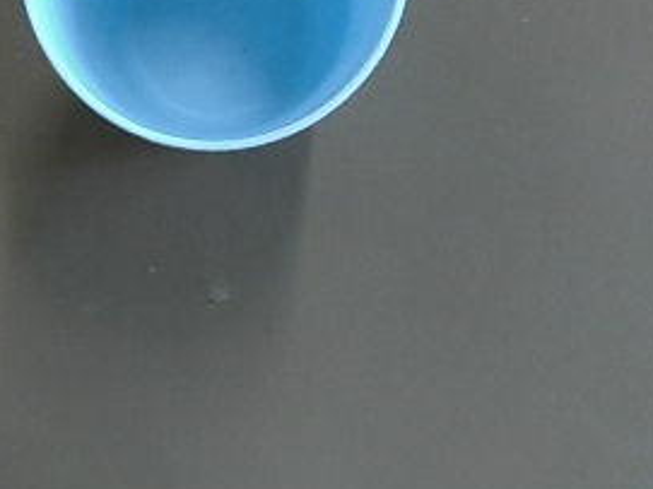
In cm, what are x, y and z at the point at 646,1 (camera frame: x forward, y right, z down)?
(30.7, 8.3, -6.4)

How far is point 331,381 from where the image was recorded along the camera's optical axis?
30.1 cm

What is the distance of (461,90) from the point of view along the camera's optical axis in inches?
11.94

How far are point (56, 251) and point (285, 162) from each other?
66 millimetres

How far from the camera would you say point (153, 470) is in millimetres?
297

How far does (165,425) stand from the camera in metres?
0.297

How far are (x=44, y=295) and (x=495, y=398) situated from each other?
0.404 ft

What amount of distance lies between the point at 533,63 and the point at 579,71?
1.2 centimetres

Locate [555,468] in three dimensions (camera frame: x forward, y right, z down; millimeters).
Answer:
(306, 59, 59)

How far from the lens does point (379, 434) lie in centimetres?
30.2

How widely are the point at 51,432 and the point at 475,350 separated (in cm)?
11.5

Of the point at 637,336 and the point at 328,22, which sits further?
the point at 637,336

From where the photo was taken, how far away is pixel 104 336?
296mm

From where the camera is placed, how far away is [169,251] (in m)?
0.297

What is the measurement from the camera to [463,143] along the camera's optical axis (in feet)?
0.996

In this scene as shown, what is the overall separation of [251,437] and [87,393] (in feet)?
0.149

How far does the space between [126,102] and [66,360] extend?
75mm

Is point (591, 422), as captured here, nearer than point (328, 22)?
No

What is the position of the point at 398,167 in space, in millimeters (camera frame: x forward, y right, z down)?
(302, 19, -21)

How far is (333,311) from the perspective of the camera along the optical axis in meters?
0.301
